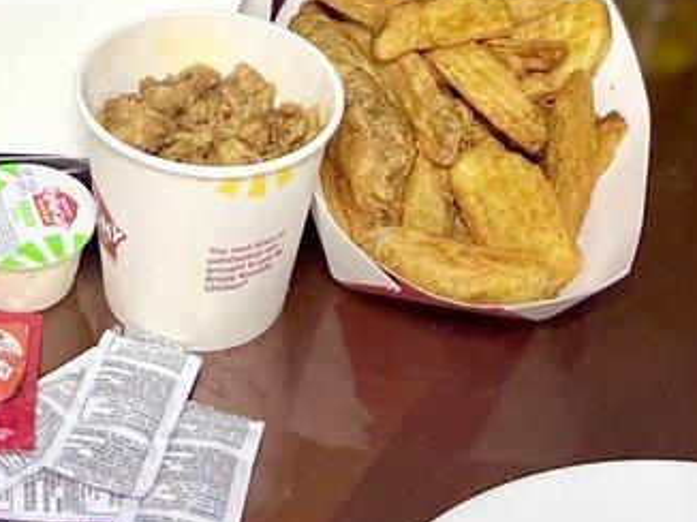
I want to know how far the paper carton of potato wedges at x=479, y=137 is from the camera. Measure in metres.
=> I'd say 0.940 metres.
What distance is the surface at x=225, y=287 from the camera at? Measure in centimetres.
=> 88.2 centimetres or so.
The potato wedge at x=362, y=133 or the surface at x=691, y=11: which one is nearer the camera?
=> Closer: the potato wedge at x=362, y=133
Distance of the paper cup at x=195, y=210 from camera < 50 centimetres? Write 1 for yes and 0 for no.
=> 0
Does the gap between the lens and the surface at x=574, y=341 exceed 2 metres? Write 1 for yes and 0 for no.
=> 0
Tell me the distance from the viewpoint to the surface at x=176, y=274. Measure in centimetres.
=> 87.7 centimetres.
